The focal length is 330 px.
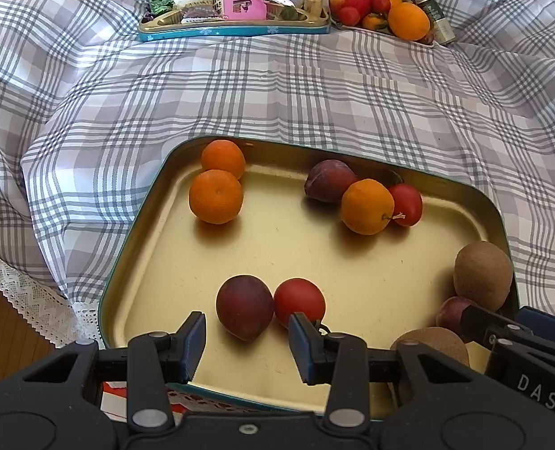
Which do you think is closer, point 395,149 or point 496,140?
point 395,149

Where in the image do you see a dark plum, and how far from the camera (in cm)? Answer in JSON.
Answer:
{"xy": [245, 306], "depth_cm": 19.8}

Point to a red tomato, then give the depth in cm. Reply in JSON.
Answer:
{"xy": [299, 302], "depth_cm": 20.8}

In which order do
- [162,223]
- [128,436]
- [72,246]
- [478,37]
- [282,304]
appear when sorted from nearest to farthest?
[128,436] → [282,304] → [162,223] → [72,246] → [478,37]

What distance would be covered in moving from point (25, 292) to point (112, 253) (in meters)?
0.243

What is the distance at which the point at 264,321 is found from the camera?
20.3 centimetres

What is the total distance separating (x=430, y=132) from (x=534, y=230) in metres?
0.170

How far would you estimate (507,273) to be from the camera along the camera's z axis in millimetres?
221

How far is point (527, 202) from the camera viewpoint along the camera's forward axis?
0.313m

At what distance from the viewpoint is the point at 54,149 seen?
11.79 inches

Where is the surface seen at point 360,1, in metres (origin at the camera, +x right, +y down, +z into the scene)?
(0.144, -0.367, 0.448)

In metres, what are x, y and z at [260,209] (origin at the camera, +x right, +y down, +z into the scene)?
(-0.014, -0.013, 0.278)

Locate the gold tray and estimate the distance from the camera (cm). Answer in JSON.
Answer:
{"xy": [359, 291], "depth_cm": 24.7}

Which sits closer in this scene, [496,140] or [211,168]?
[211,168]

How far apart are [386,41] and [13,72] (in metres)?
0.542

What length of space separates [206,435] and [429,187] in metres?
0.296

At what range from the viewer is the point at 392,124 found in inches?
13.88

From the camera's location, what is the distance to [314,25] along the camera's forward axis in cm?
43.5

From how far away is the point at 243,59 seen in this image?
1.333 ft

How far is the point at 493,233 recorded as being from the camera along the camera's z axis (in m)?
0.271
